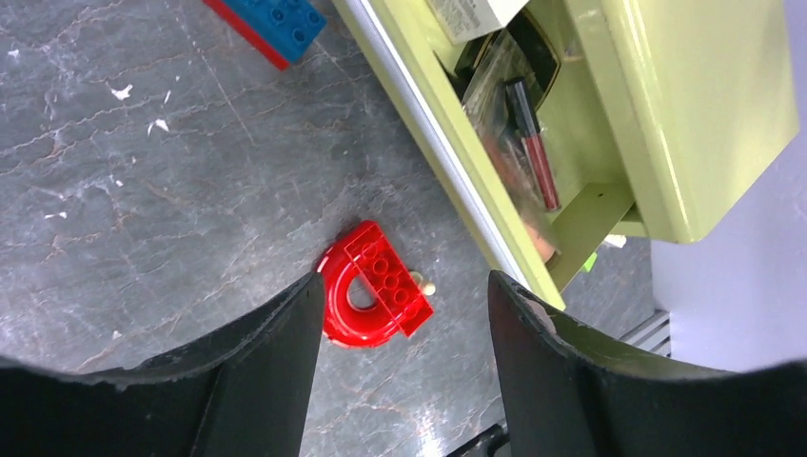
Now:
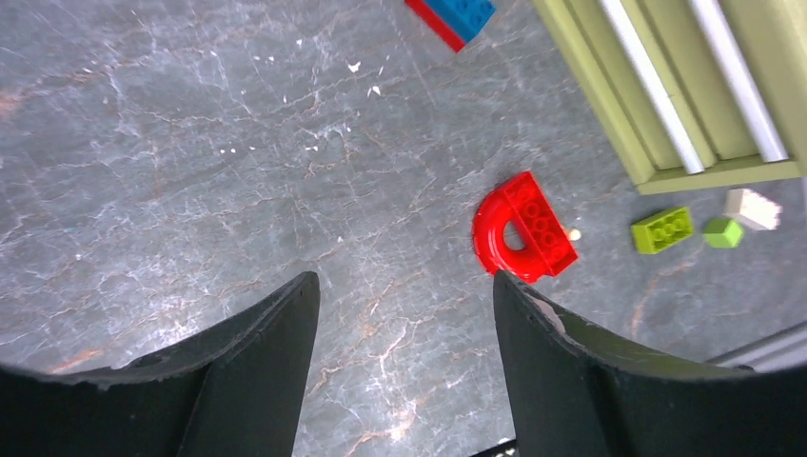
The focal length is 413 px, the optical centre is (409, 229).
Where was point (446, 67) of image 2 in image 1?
[268, 89]
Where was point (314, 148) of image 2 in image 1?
[60, 214]
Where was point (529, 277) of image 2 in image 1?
[378, 338]
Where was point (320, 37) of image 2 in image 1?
[54, 46]
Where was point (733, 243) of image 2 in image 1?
[589, 268]
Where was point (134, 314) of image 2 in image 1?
out of view
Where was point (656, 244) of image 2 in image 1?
hidden
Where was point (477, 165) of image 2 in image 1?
[313, 213]
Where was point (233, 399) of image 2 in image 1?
on the gripper
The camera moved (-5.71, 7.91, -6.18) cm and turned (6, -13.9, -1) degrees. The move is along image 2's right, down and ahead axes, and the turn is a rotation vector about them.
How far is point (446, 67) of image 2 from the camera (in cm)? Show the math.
Match in image 1: (268, 89)
Lens distortion: small
With the camera's turn undone = (268, 89) rotated by (-6, 13.9, 1) degrees = (378, 140)
Shift in y = 140 - 67 = 73 px
Pixels from centre = 140 - 229 = -89 px
Depth = (focal length * move down - pixels from centre * move ahead) / shift = (413 * 7.91 - (-89) * (-6.18)) / 73 = (3266.83 - 550.02) / 73 = 2716.81 / 73 = 37.2 cm
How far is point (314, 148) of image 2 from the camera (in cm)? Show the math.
Match in image 1: (60, 214)
Lens distortion: small
With the camera's turn undone = (60, 214) rotated by (-6, 13.9, 1) degrees = (205, 252)
Shift in x = 205 - 314 = -109 px
Pixels from centre = 205 - 409 = -204 px
Depth = (focal length * move right - pixels from centre * move ahead) / shift = (413 * (-5.71) - (-204) * (-6.18)) / (-109) = (-2358.23 - 1260.72) / (-109) = -3618.95 / (-109) = 33.2 cm
